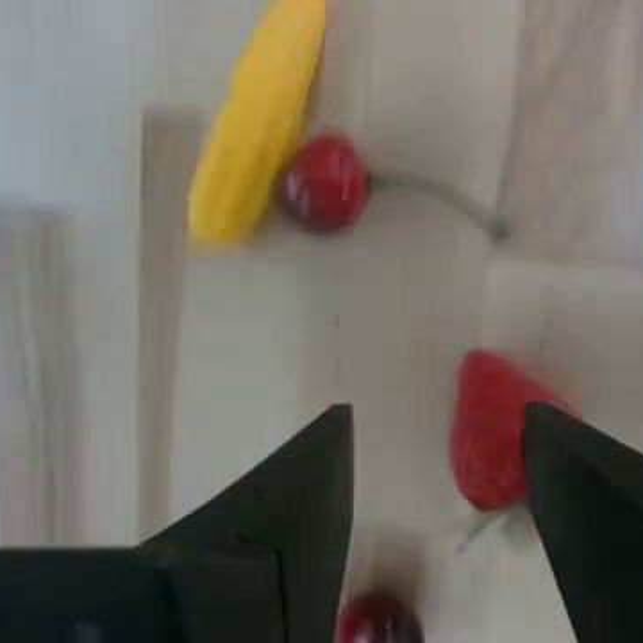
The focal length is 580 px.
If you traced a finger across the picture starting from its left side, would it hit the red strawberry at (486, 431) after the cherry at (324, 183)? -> Yes
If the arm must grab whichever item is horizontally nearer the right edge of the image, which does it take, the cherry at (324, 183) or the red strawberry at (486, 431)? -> The red strawberry
